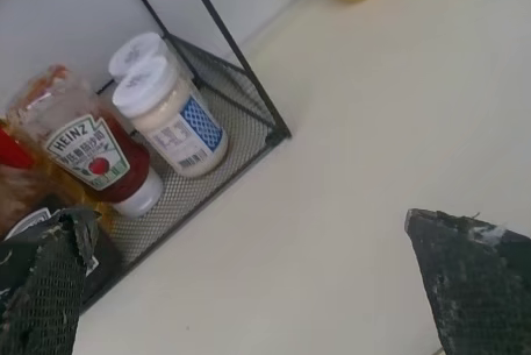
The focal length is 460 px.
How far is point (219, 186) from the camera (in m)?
0.405
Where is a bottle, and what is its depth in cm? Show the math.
Pixel: (57, 113)
Edge pixels: (24, 88), (160, 193)
Span in pixels = sqrt((160 - 24)^2 + (193 - 88)^2) = 172 px
Actual span: about 15.2 cm
Depth = focal length * actual span / span in pixels = 460 * 15.2 / 172 = 40.7 cm
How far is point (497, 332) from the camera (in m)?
0.070
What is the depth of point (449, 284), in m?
0.083
